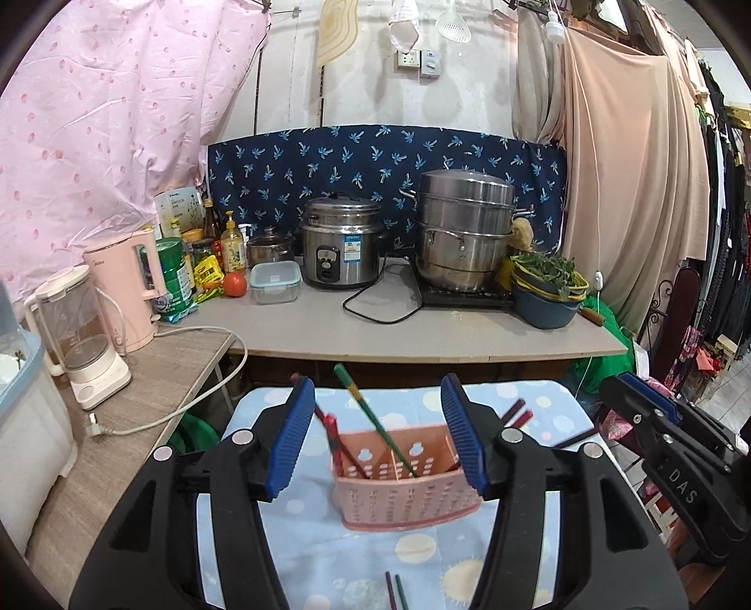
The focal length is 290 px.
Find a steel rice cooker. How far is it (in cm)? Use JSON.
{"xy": [341, 247], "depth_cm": 79.4}
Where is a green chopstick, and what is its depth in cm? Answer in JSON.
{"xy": [374, 420], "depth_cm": 27.0}
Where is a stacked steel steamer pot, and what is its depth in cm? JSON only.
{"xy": [465, 230], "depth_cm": 69.4}
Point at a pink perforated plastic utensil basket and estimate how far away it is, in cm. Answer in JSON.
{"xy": [407, 493], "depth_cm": 23.8}
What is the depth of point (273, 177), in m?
0.98
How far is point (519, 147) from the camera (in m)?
0.91
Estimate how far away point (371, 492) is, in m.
0.24
